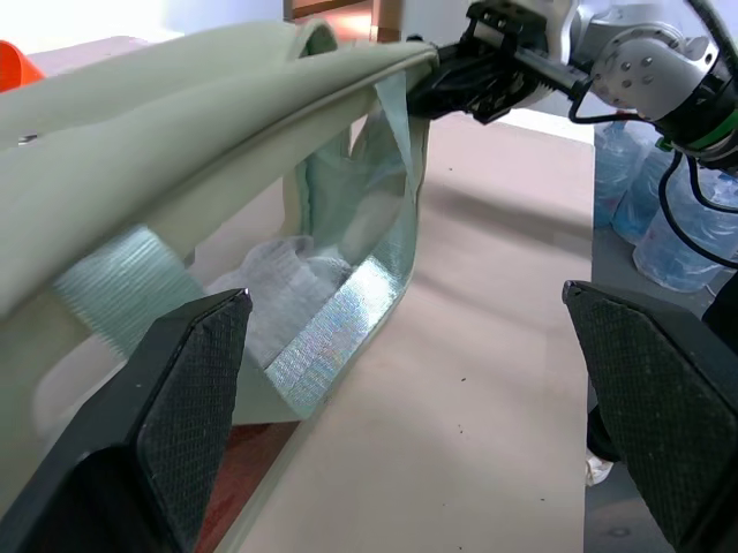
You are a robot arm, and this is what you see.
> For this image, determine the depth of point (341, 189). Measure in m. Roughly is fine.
0.24
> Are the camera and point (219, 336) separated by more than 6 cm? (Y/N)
Y
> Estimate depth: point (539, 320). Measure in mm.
294
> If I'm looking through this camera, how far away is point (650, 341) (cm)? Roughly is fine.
7
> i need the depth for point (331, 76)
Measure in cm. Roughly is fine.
15
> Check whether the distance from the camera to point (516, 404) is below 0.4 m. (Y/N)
Y
